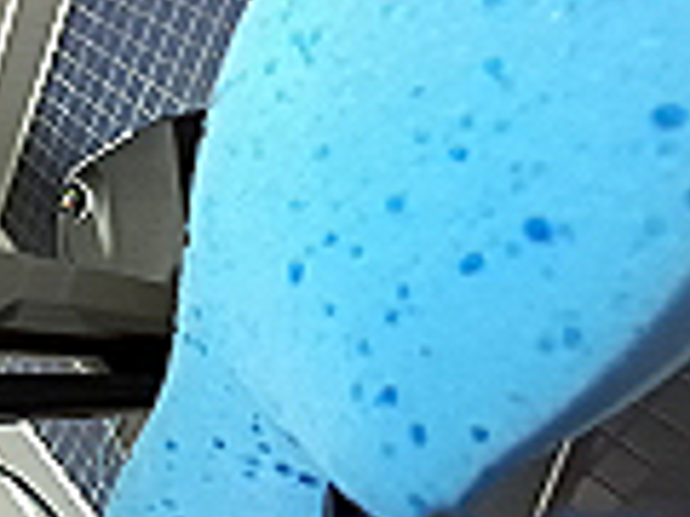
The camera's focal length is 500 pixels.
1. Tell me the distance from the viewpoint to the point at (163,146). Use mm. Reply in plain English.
The camera is separated from the point at (163,146) by 570mm.
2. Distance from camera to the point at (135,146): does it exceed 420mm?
yes
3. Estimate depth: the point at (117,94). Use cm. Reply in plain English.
From the viewpoint of this photo, the point at (117,94) is 100.0cm away.
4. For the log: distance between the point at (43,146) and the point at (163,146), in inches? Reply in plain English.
From the point at (43,146) to the point at (163,146) it is 29.4in.
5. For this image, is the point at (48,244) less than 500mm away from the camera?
no
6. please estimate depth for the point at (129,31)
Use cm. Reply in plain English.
Relative to the camera, the point at (129,31) sits at a depth of 98.1cm.
